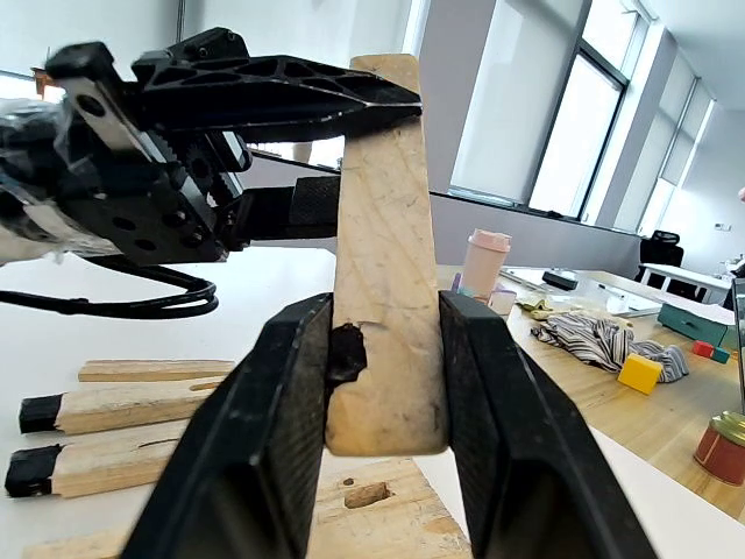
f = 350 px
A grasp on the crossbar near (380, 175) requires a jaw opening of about 3 centimeters.
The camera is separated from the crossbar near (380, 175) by 12 centimeters.
